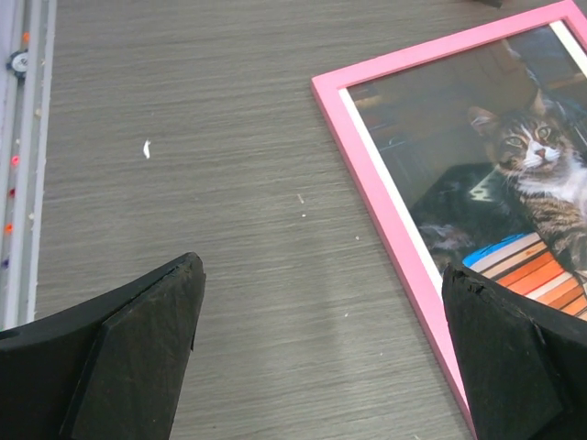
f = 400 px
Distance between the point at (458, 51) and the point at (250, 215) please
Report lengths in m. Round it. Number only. 0.30
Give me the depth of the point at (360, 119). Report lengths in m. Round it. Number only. 0.41
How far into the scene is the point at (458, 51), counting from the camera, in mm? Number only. 438
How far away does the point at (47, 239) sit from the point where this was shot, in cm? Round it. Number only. 39
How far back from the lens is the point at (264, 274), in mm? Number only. 368
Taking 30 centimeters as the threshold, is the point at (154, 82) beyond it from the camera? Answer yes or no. yes
